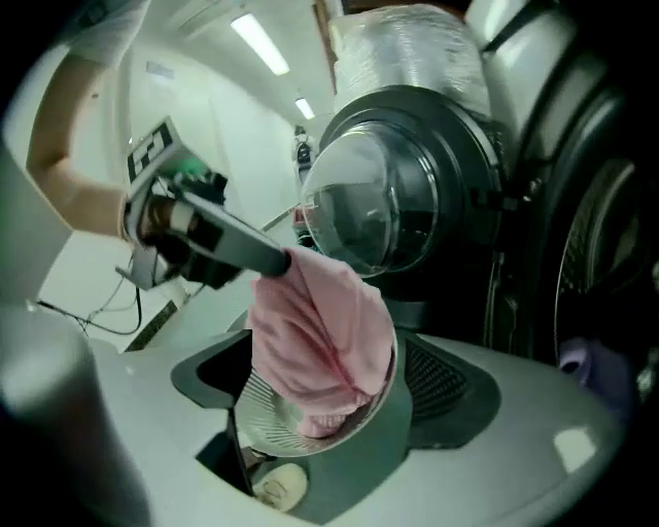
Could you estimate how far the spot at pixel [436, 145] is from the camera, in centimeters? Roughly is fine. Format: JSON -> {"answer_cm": 17}
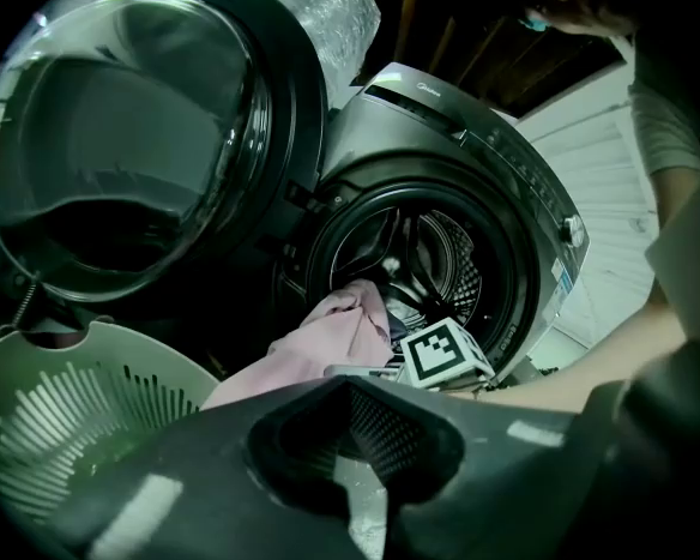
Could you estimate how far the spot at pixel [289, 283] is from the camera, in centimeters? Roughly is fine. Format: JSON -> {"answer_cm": 32}
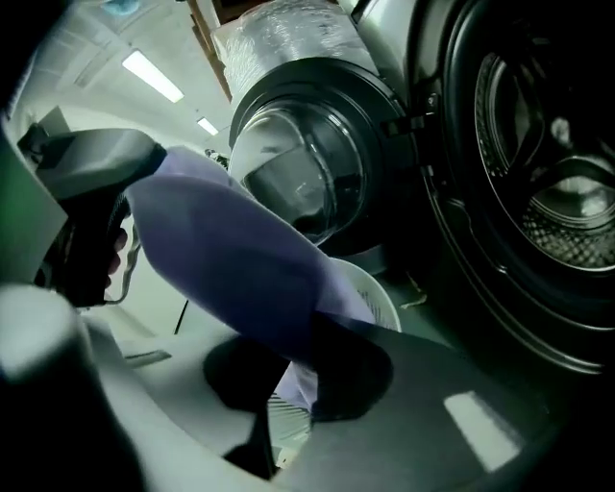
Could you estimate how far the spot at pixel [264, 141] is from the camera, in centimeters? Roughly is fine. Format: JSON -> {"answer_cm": 20}
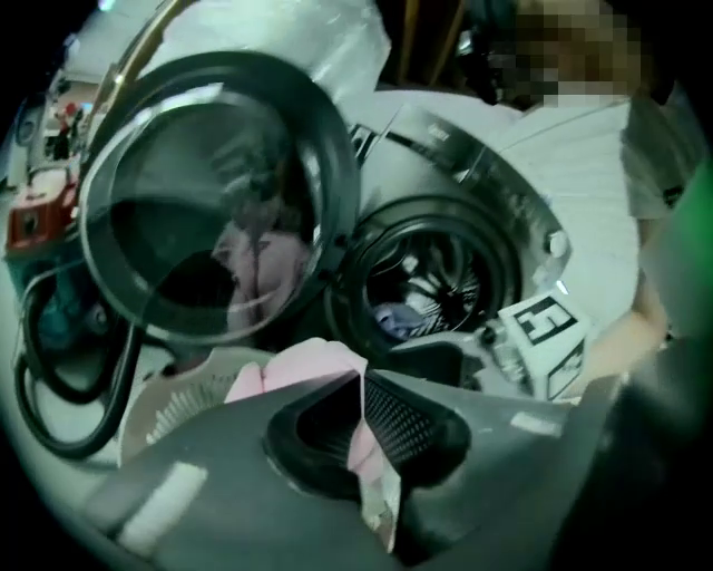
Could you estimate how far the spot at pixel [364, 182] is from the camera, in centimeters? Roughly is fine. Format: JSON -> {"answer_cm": 32}
